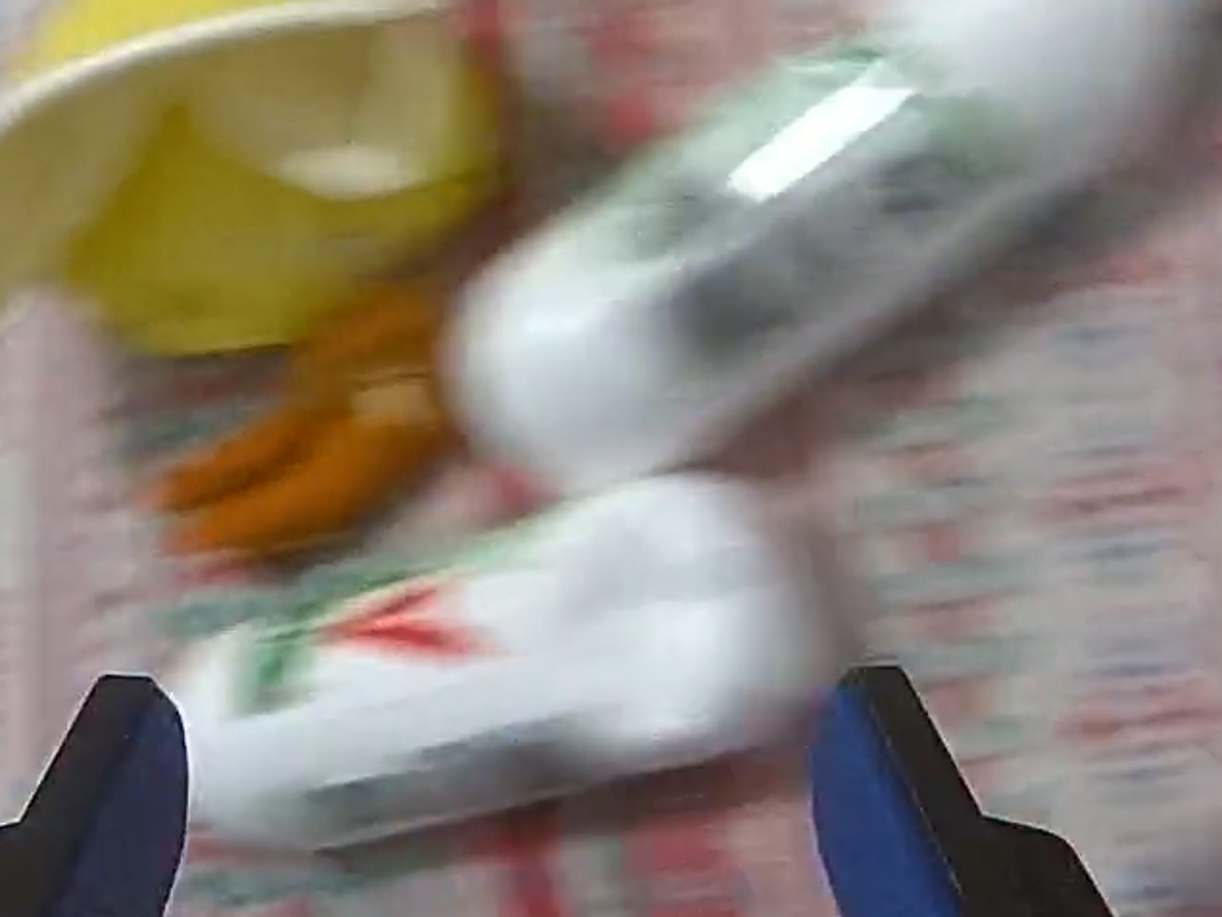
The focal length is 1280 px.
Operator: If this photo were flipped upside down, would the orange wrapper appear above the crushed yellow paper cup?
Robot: Yes
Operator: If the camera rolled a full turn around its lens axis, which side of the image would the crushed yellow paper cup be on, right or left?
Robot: Left
